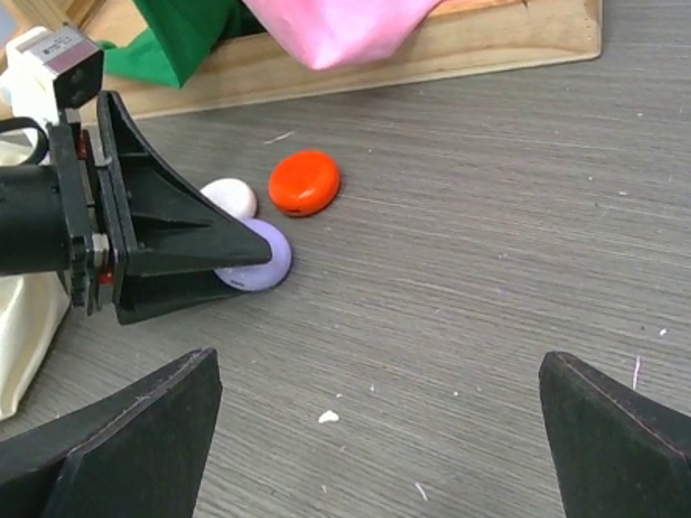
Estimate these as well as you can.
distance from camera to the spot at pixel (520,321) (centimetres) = 30.9
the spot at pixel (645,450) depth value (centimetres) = 8.5
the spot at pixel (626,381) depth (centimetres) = 27.1
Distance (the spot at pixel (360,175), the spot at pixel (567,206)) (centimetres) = 14.1
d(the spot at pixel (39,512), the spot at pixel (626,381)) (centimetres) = 25.9
